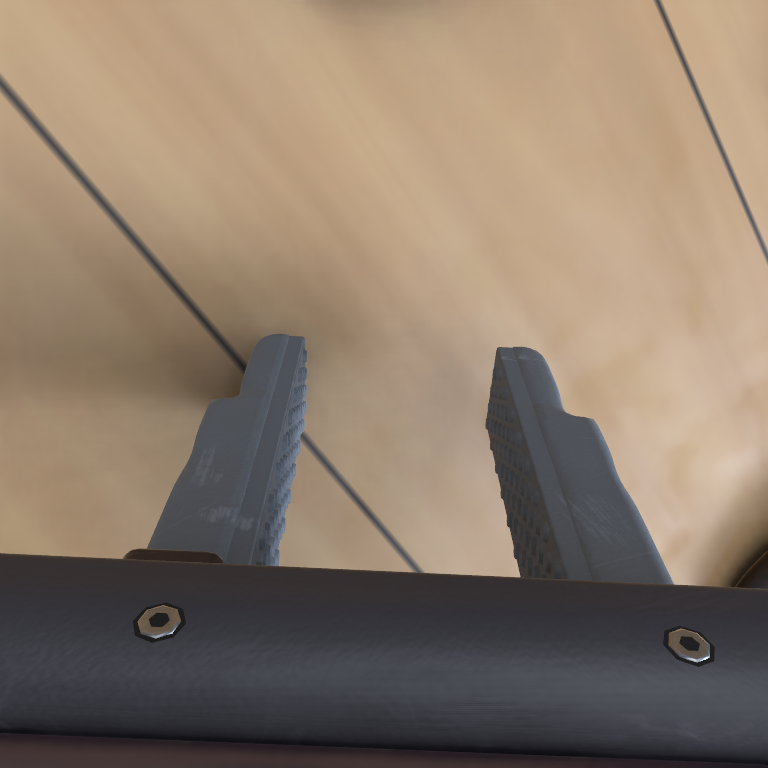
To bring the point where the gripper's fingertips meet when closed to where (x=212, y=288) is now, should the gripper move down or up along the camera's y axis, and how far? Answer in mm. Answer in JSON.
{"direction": "up", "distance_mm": 20}

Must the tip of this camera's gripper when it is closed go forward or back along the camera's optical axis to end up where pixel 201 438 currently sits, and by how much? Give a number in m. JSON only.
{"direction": "back", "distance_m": 0.044}

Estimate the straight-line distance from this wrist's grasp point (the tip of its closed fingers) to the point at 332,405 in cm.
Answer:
2.0

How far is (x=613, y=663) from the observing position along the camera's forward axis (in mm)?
68

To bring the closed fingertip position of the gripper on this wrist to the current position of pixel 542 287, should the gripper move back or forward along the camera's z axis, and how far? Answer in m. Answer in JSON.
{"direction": "forward", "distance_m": 0.027}

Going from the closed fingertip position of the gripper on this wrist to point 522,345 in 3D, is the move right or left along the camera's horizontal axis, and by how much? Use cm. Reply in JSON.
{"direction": "right", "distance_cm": 3.3}

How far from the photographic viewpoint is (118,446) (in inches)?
6.17

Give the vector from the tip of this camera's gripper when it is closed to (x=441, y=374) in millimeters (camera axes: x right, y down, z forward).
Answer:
(11, -2, 20)

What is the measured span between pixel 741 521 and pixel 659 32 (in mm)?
151

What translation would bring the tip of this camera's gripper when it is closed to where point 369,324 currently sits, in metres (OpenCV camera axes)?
(-0.007, -0.013, 0.010)

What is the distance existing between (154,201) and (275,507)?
0.071m

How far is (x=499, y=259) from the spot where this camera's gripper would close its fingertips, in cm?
4.5

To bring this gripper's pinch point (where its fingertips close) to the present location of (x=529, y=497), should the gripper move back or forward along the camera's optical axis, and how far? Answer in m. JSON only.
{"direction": "back", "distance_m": 0.044}

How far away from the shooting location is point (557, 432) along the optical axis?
127 mm

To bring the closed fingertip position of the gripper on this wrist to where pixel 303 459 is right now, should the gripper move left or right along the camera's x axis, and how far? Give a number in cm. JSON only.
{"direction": "left", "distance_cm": 2.2}

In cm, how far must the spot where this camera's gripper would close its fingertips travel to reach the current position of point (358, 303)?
2.2

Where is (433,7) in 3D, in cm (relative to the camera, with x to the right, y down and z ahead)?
(1.1, -8.4, 16.4)

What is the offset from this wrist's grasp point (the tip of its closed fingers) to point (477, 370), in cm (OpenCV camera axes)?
(2.1, -0.3, 2.4)

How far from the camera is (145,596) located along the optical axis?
0.072 metres
